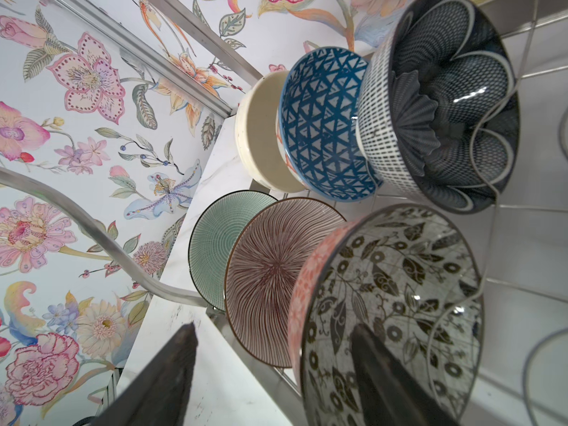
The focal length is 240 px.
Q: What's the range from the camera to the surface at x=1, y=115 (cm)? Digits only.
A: 43.4
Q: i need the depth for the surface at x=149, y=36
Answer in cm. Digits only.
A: 51.0
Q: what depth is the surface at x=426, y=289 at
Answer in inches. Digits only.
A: 6.2
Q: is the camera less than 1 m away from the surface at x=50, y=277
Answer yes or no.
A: Yes.
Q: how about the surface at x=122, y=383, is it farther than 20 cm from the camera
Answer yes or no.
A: Yes.
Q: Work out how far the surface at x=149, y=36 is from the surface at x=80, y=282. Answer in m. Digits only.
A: 0.574
